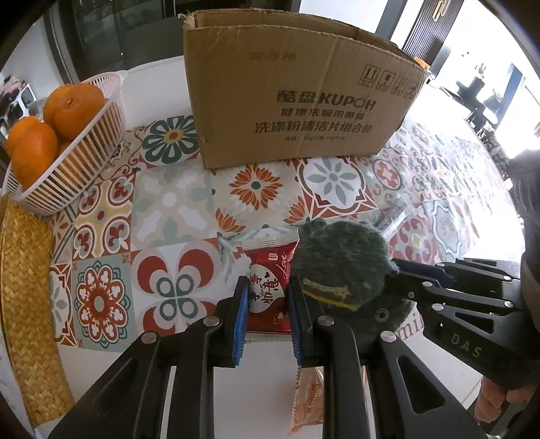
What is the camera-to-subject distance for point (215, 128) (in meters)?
0.16

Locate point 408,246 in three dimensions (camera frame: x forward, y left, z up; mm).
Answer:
(211, -172, -20)

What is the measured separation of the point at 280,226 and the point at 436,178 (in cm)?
30.7

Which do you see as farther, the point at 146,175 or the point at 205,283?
the point at 146,175

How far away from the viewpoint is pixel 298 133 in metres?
0.19

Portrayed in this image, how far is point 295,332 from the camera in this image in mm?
78

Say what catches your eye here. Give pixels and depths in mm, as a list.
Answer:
- orange wrapper (307,398): 116 mm
- open cardboard box (297,95): 142 mm
- red snack packet (270,287): 108 mm

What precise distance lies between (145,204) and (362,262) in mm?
214

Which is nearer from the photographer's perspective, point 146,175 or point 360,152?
point 146,175

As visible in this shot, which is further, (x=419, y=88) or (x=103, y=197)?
(x=103, y=197)

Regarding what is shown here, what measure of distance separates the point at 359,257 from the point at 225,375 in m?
0.15

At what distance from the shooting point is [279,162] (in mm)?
231

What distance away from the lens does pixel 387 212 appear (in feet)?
0.69

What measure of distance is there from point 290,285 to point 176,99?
330 mm

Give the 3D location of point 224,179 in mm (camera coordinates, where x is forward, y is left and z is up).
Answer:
(215, 47, 54)

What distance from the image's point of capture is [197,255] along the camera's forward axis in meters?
0.18

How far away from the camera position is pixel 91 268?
0.527 ft

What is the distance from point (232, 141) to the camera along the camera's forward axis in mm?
179
